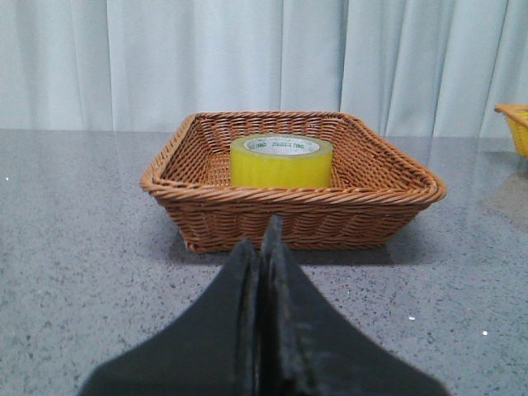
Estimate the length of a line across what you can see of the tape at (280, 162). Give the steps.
True size ≈ 10.6 cm
Opposite edges: (230, 161), (332, 161)
Apparent size = 332 - 230 = 102 px
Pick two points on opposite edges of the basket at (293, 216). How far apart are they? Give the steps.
True size ≈ 23.8 cm
Opposite edges: (141, 184), (437, 176)
Apparent size = sqrt((437 - 141)^2 + (184 - 176)^2) = 296 px
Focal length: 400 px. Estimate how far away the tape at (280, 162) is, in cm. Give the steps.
Distance = focal length * true size / apparent size = 400 * 10.6 / 102 = 41.6 cm
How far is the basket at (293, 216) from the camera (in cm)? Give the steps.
Distance = focal length * true size / apparent size = 400 * 23.8 / 296 = 32.2 cm
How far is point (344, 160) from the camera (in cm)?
52.2
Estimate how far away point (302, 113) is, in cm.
60.8
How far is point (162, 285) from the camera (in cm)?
29.4
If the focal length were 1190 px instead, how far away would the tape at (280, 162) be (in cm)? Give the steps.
Distance = focal length * true size / apparent size = 1190 * 10.6 / 102 = 123.7 cm
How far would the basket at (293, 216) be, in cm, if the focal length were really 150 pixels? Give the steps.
Distance = focal length * true size / apparent size = 150 * 23.8 / 296 = 12.1 cm
